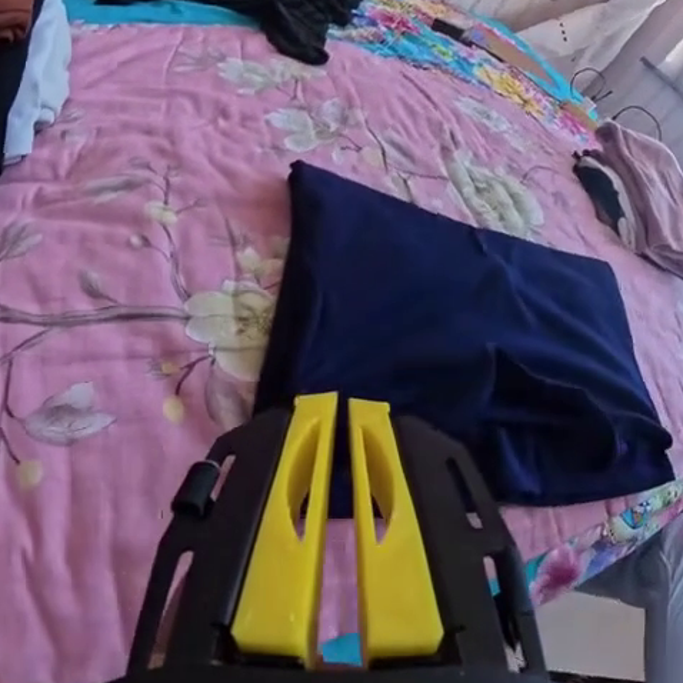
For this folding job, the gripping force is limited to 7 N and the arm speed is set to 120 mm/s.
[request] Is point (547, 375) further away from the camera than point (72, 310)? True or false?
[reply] true
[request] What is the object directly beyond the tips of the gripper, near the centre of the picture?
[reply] A folded dark blue garment or cloth
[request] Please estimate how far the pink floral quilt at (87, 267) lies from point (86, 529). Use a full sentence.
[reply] The Euclidean distance from the pink floral quilt at (87, 267) to point (86, 529) measures 7 in.
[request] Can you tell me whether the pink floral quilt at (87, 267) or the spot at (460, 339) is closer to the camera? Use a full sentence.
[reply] The nearer to the camera, of the pink floral quilt at (87, 267) and the spot at (460, 339), is the pink floral quilt.
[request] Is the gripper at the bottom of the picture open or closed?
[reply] The gripper is nearly closed, with only a narrow gap between its jaws.
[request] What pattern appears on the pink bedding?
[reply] The pink bedding bears a pattern of pale flowers on branches with leaves.
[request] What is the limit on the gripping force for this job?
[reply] 7 N
